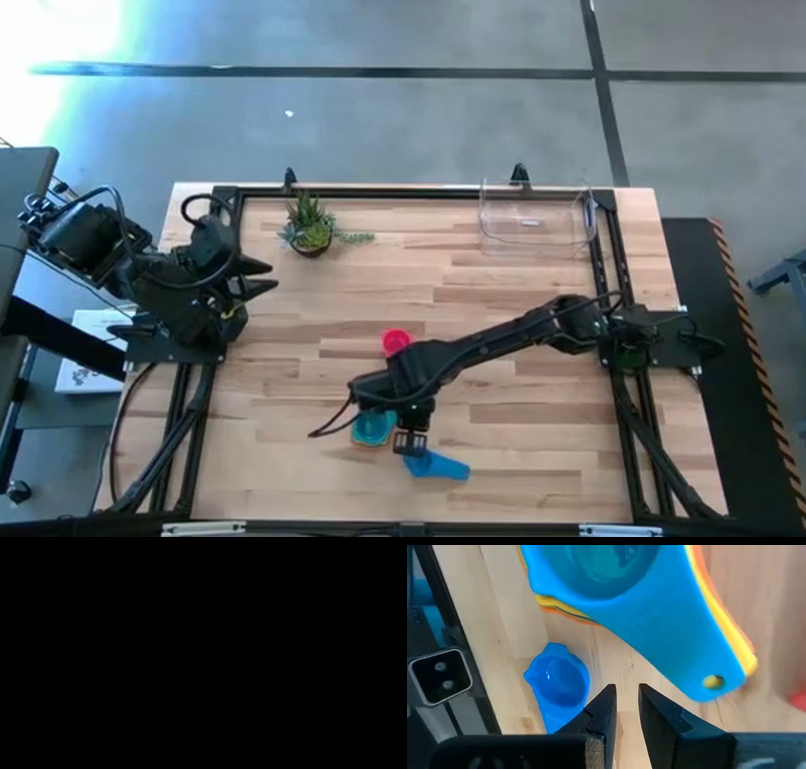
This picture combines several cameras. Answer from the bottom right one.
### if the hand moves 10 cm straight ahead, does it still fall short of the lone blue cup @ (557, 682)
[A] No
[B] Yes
[A]

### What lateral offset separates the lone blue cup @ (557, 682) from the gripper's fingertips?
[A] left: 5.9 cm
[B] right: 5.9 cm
[A]

